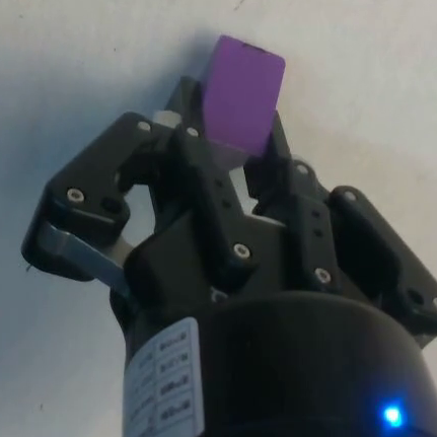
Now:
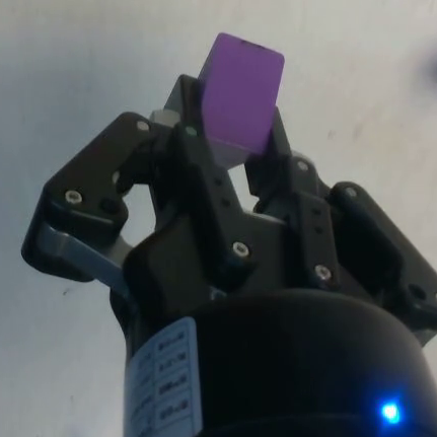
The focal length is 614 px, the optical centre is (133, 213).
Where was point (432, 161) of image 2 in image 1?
out of view
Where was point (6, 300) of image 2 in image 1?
out of view
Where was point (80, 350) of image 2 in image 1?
[48, 349]
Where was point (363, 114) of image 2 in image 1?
out of view
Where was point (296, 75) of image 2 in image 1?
out of view
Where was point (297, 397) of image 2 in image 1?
on the gripper
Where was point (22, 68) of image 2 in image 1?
out of view
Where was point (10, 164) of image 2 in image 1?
out of view
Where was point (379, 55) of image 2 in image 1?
out of view
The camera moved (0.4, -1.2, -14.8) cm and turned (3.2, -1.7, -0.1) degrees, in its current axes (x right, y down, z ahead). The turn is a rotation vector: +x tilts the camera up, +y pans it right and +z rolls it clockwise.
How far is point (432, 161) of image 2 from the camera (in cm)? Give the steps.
Same point in image 1: out of view, so can't triangulate
Depth by eye: about 41.1 cm
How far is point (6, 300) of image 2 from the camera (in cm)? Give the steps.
Same point in image 1: out of view, so can't triangulate
Depth by eye: about 48.8 cm
